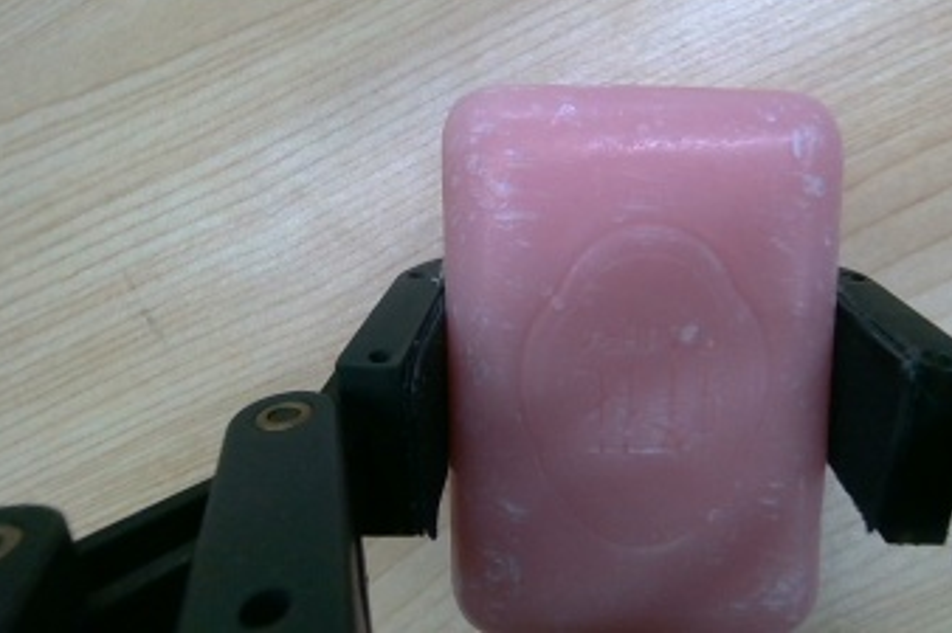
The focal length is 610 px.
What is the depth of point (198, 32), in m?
0.123
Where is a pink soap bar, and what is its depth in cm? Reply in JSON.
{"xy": [643, 201], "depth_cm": 6.7}
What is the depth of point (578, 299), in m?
0.069
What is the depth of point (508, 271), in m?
0.069
